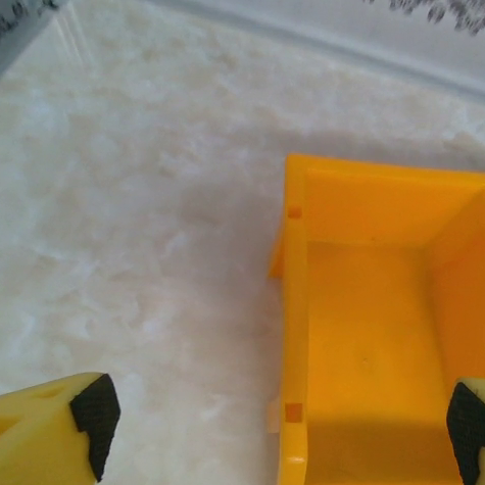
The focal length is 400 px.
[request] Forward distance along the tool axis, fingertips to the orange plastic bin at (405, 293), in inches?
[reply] 6.3 inches
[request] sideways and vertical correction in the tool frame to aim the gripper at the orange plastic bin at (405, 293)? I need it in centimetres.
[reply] 8.3 centimetres right and 7.3 centimetres down
